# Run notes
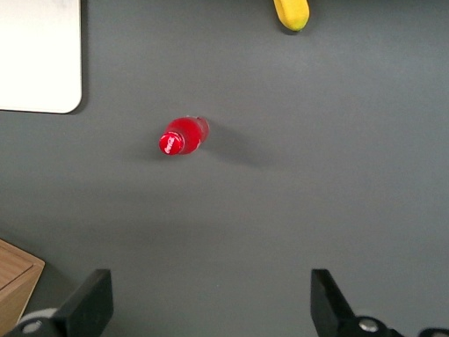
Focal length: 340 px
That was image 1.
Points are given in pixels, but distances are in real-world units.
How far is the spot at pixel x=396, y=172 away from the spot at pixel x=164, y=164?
Looks like 16.3 inches.

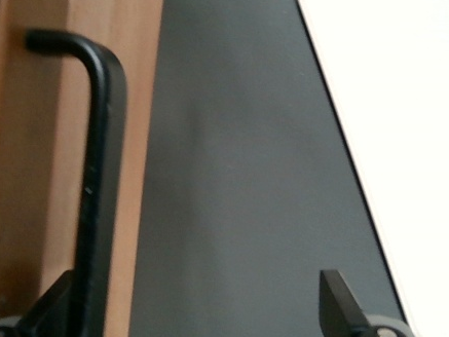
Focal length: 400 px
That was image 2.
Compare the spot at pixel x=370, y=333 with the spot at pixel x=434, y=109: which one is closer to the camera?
The spot at pixel x=370, y=333 is closer to the camera.

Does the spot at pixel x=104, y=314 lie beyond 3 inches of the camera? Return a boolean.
True

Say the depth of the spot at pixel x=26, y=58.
The camera is 5.3 inches from the spot at pixel x=26, y=58.

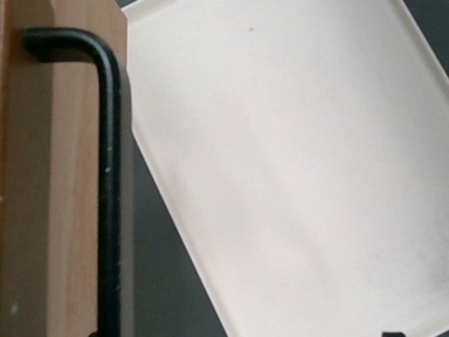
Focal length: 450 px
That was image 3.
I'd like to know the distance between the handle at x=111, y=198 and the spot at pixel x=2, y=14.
My estimate is 2.6 inches.

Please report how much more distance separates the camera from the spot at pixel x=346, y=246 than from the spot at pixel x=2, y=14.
It's 9.3 inches deeper.

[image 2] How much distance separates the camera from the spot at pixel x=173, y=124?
Estimated at 16.1 inches.

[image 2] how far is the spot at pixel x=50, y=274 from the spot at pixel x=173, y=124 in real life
roughly 10.4 inches

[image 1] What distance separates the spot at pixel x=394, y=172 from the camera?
It's about 23.6 inches away.

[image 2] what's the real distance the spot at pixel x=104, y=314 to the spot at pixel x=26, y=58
About 3.5 inches apart.

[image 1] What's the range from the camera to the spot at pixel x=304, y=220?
It's about 24.5 inches away.

